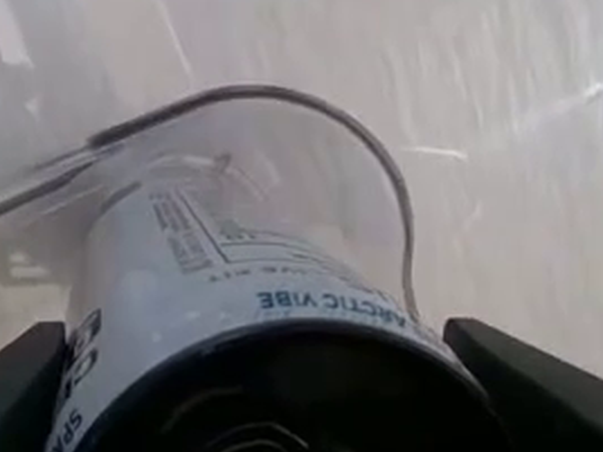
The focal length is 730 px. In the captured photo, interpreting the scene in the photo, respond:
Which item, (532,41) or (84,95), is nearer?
(84,95)

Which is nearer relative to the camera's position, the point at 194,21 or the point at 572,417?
the point at 572,417

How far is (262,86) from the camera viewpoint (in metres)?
0.24

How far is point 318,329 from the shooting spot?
75 millimetres

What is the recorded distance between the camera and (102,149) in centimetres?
23.0

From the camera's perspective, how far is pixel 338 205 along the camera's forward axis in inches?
9.82

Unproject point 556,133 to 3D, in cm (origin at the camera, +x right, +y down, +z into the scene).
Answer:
(8.6, -3.2, 26.5)

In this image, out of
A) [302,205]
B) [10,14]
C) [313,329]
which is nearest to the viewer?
[313,329]

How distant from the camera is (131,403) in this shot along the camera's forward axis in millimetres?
71

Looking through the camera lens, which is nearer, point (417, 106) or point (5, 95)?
point (5, 95)

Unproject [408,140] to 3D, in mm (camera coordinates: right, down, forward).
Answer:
(35, -29, 253)

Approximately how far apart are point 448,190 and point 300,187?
0.05 m

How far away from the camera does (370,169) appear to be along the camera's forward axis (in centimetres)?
25.1

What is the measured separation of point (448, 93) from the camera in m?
0.26

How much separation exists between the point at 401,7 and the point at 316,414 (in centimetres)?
19.6

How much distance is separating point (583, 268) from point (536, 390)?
0.662ft

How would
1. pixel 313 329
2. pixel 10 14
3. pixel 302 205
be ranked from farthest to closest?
pixel 302 205
pixel 10 14
pixel 313 329

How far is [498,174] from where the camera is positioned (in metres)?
0.26

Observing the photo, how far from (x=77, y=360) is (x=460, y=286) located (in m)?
0.19

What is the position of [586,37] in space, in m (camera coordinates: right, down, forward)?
(0.096, -0.065, 0.264)

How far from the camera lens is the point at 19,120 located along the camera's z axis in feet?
0.73

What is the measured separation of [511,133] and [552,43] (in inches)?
1.31
